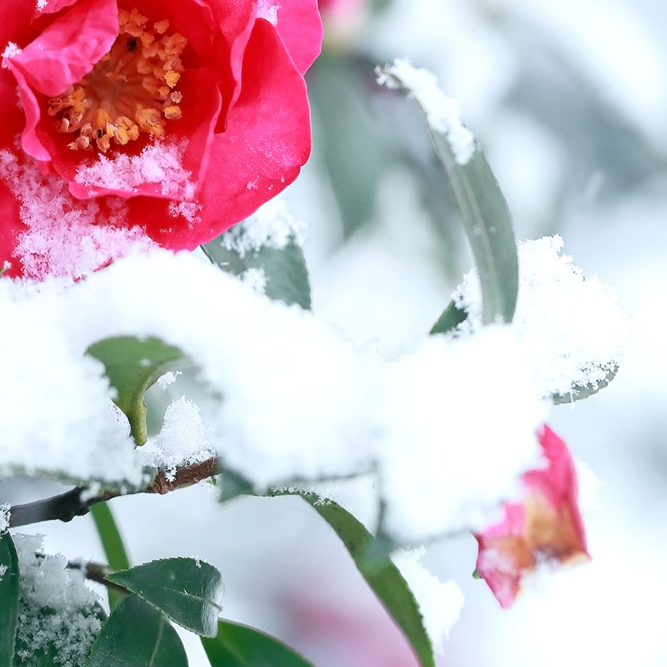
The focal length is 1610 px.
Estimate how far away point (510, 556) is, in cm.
21.2
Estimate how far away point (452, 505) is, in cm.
18.3
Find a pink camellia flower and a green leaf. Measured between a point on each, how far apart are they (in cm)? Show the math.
Pink camellia flower: at (85, 66), depth ≈ 21.0 cm
Green leaf: at (476, 214), depth ≈ 21.1 cm
Gap in the image plane ≈ 5.5 cm
Depth gap = 21.1 - 21.0 = 0.1 cm
Distance = √(gap in the image plane² + depth gap²) = √(5.5² + 0.1²) = 5.5 cm
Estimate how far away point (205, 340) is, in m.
0.195
